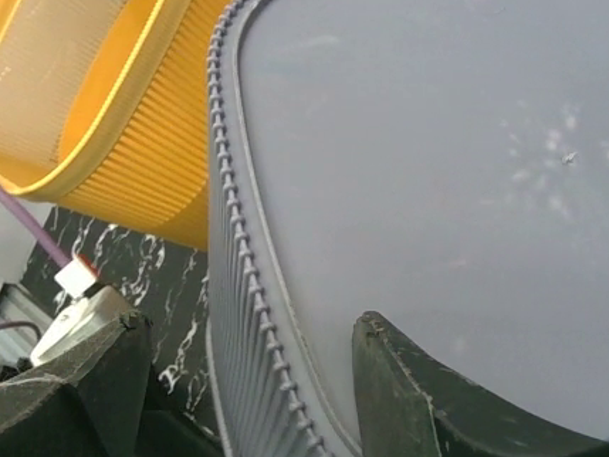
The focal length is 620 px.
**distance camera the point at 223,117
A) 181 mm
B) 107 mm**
A)

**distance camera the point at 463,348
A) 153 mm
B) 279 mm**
A)

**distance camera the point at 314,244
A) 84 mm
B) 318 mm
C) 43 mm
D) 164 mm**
D)

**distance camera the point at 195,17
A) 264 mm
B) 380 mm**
B)

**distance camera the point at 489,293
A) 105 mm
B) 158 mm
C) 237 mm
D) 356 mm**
B)

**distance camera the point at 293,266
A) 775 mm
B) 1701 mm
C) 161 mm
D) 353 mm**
C)

